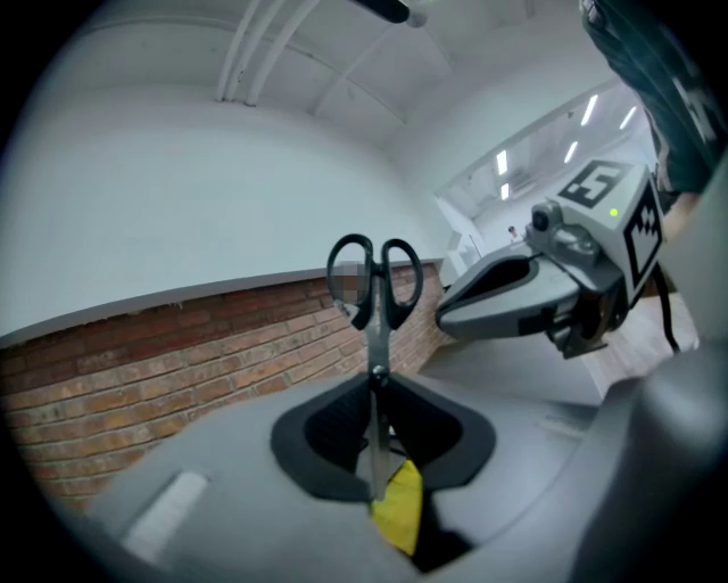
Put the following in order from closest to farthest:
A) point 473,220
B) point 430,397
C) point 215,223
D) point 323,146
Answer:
point 430,397
point 215,223
point 323,146
point 473,220

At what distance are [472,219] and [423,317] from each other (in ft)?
20.513

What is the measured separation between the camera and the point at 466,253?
2539 millimetres

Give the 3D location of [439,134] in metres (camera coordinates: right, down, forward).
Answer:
(0.790, -1.773, 1.501)

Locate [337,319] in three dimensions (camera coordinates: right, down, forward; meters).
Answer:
(-0.154, 0.139, 0.782)

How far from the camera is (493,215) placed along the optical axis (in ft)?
16.540

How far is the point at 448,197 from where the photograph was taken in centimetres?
401.5

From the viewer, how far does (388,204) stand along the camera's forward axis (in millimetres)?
1332

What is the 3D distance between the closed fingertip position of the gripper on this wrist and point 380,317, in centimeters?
3.5

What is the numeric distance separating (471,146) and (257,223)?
206.3 centimetres

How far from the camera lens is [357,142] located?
1588 millimetres

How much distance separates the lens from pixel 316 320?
0.714 m

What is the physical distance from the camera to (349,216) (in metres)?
0.922

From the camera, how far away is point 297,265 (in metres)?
0.595

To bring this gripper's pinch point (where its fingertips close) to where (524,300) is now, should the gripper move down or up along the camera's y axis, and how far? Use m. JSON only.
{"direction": "up", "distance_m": 0.046}

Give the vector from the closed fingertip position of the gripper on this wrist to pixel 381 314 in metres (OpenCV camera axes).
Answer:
(-0.001, -0.037, 0.001)

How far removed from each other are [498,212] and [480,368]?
21.531 feet

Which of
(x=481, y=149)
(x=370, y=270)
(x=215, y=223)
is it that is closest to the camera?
(x=370, y=270)

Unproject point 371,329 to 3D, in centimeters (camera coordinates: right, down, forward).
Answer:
(0.1, 2.6, 10.9)

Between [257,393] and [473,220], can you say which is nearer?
[257,393]

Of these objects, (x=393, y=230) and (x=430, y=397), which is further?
(x=393, y=230)

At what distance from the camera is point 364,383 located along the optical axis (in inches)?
3.77

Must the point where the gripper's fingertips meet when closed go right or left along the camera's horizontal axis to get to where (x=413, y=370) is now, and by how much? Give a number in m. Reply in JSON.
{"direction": "right", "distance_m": 0.252}

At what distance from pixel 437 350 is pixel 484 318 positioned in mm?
1227

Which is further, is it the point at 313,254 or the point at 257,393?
the point at 313,254

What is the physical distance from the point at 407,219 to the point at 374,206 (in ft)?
1.444

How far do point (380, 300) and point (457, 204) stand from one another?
19.023 feet
